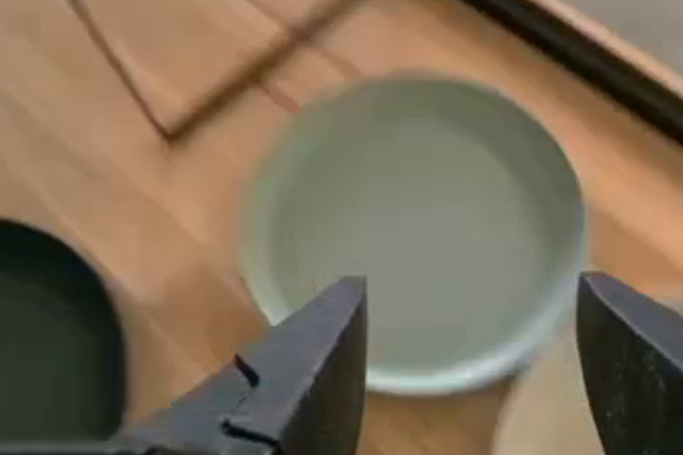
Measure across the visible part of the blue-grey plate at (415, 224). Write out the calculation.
True size ≈ 18.6 cm
Edges: (281, 133), (556, 326)
Size in the image = √((556 − 281)² + (326 − 133)²) = 336 px
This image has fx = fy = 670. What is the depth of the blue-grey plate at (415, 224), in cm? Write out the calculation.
Distance from the camera = focal length × true size / size in the image = 670 × 18.6 / 336 = 37.1 cm
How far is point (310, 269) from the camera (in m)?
0.360
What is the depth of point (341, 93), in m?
0.396
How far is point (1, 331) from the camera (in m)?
0.333
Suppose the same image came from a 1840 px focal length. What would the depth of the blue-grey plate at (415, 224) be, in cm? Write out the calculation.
Distance from the camera = focal length × true size / size in the image = 1840 × 18.6 / 336 = 101.9 cm
